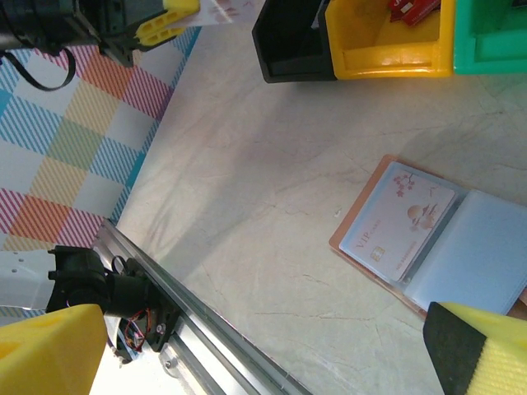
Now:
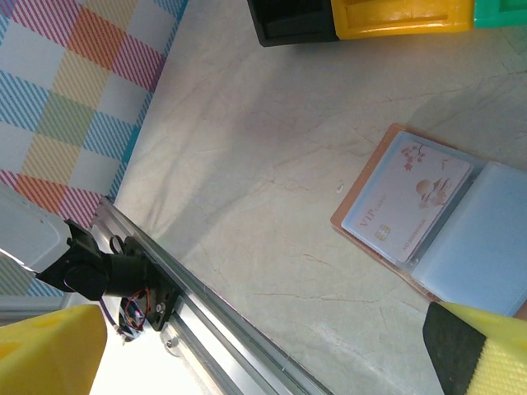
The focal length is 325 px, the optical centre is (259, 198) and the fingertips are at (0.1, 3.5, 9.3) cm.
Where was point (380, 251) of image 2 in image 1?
[375, 271]
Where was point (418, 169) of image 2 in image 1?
[409, 195]
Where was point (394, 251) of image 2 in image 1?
[387, 271]
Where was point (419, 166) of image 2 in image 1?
[410, 193]
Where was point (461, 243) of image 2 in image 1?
[448, 262]
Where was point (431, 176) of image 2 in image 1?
[421, 202]
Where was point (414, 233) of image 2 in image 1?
[406, 254]
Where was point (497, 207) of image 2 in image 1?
[479, 230]
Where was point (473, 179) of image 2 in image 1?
[457, 205]
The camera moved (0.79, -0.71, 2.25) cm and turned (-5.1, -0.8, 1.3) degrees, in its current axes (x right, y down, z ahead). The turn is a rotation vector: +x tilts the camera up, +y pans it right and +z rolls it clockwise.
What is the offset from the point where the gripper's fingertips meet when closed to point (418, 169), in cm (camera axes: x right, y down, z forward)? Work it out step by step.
In image 1: (409, 195)
Lens distortion: small
Corrected for the turn = (409, 195) rotated by (5.1, 0.8, -1.3) degrees = (415, 162)
Disparity in y = 162 - 169 = -7 px, too small to triangulate
Estimated depth ~ 24.9 cm
Right of the camera = (x - centre x) * depth / focal length = (418 - 259) * 24.9 / 325 = 12.2 cm
Down from the camera = (y - centre y) * depth / focal length = (169 - 198) * 24.9 / 325 = -2.2 cm
Offset = (right, down, depth) - fingertips = (12.2, -2.2, 24.9) - (0.1, 3.5, 9.3) = (12.1, -5.7, 15.6) cm
If I closed now, would that point be between the fingertips? no
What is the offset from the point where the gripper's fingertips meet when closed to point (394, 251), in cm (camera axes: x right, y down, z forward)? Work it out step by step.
In image 1: (387, 271)
Lens distortion: small, but the point shifts too little to triangulate reliably
Estimated depth ~ 24.8 cm
Right of the camera = (x - centre x) * depth / focal length = (394 - 259) * 24.8 / 325 = 10.3 cm
Down from the camera = (y - centre y) * depth / focal length = (251 - 198) * 24.8 / 325 = 4.0 cm
Offset = (right, down, depth) - fingertips = (10.3, 4.0, 24.8) - (0.1, 3.5, 9.3) = (10.2, 0.5, 15.5) cm
If I closed now, would that point be between the fingertips? no
